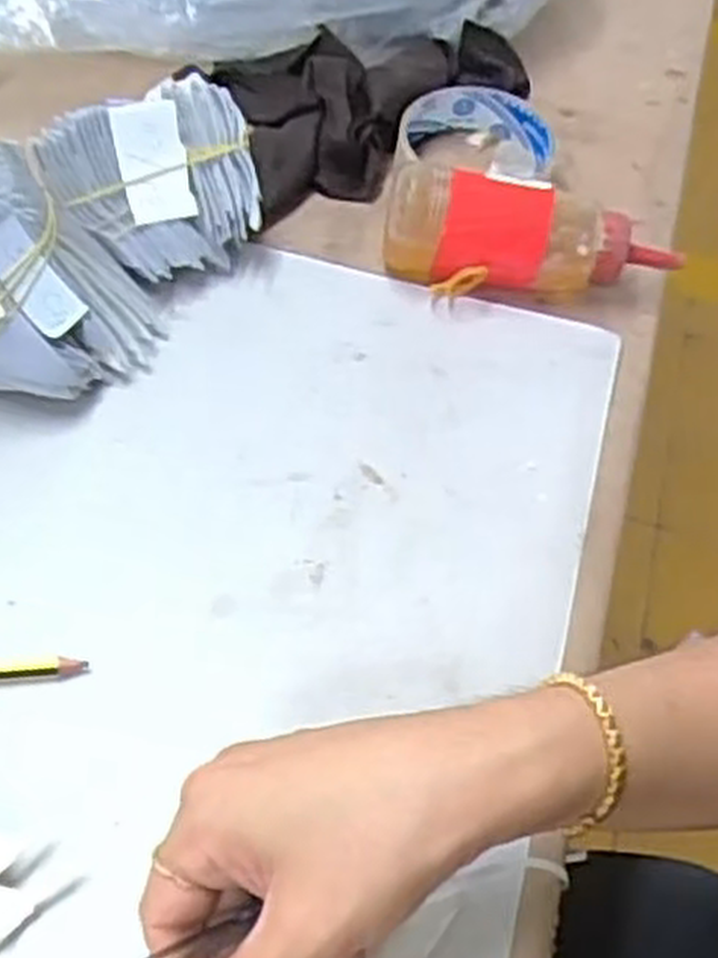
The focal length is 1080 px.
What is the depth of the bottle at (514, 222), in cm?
52.6
